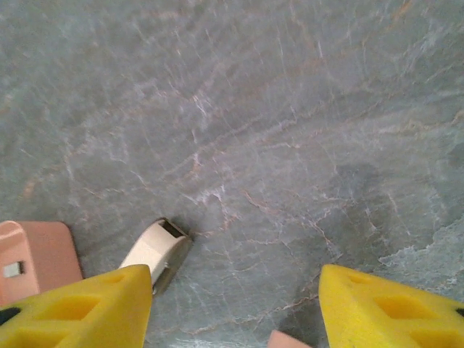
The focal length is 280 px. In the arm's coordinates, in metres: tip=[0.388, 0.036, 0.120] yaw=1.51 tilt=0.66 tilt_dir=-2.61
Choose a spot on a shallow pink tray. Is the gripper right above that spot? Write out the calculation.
Shallow pink tray: at (40, 246)
Where the gripper would land: (296, 237)
Gap right in the picture ≈ -0.197 m
Gap up in the picture ≈ -0.014 m
Picture right, in the arm's axes = (cos(yaw), sin(yaw)) = (cos(1.51), sin(1.51)) = (0.061, 0.998)
Picture up, in the arm's axes = (-sin(yaw), cos(yaw)) = (-0.998, 0.061)
Move = gap right × picture right + gap up × picture up = -0.197 × (0.061, 0.998) + (-0.014) × (-0.998, 0.061) = (0.002, -0.197) m
Target = tip + move = (0.388, 0.036) + (0.002, -0.197) = (0.390, -0.161) m
Length of the move = √(0.002² + (-0.197)²) = 0.197 m
Lined up (within 0.02 m)? 0.197 ≥ 0.02, so no
